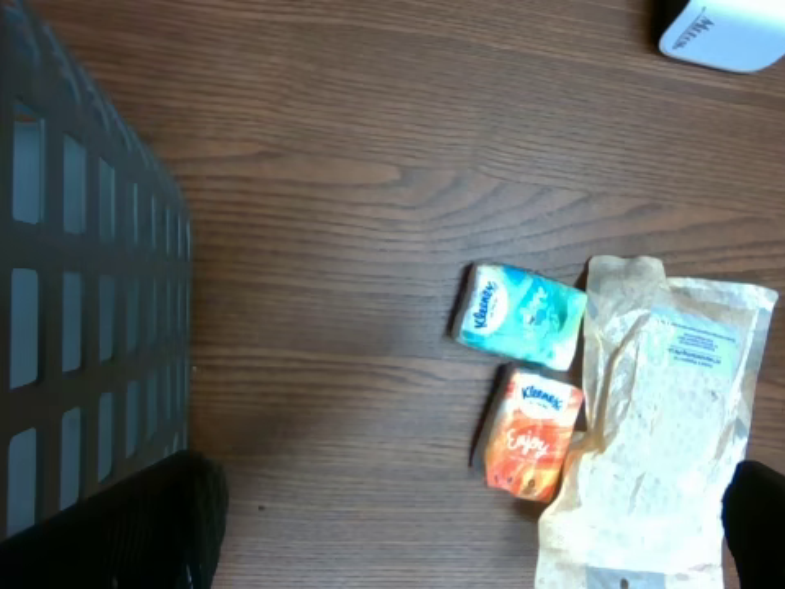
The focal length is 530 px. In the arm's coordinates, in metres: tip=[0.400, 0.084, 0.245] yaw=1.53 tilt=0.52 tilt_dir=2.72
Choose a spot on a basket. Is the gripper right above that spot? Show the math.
Basket: at (43, 295)
Going straight down, the gripper lands at: (388, 355)
Gap right in the picture ≈ -0.094 m
Gap up in the picture ≈ 0.033 m
Picture right, in the arm's axes = (cos(yaw), sin(yaw)) = (cos(1.53), sin(1.53)) = (0.041, 0.999)
Picture up, in the arm's axes = (-sin(yaw), cos(yaw)) = (-0.999, 0.041)
Move = gap right × picture right + gap up × picture up = -0.094 × (0.041, 0.999) + 0.033 × (-0.999, 0.041) = (-0.037, -0.093) m
New position = tip + move = (0.400, 0.084) + (-0.037, -0.093) = (0.363, -0.009) m
Length of the move = √((-0.037)² + (-0.093)²) = 0.100 m
Lined up (within 0.02 m)? 0.100 ≥ 0.02, so no
